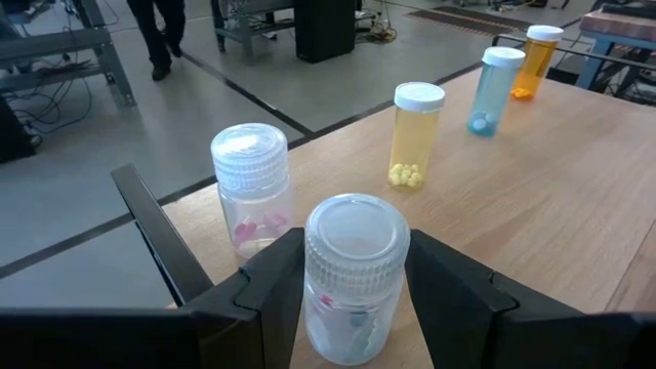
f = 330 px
Would the white cap @ (x=417, y=95) go between two walls 50mm apart? Return a boolean.
True

Depth of the yellow bottle @ (x=543, y=35) from the viewer? Reply in plain English.
Measured from the camera, the yellow bottle @ (x=543, y=35) is 280mm away.

